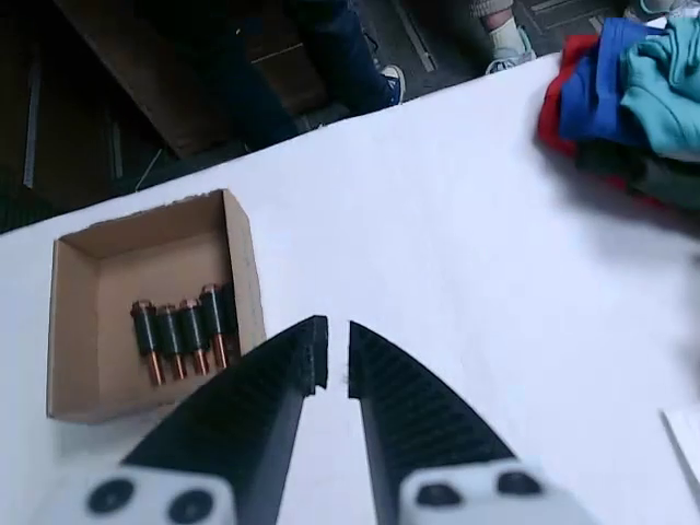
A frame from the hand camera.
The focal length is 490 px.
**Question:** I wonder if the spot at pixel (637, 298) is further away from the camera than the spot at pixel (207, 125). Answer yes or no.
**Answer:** no

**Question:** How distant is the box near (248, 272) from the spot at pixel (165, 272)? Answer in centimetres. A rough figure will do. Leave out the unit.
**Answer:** 10

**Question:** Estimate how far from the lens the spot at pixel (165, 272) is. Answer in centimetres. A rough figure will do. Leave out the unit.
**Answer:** 43

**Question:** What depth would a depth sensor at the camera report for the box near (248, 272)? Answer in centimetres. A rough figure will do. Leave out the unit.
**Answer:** 38

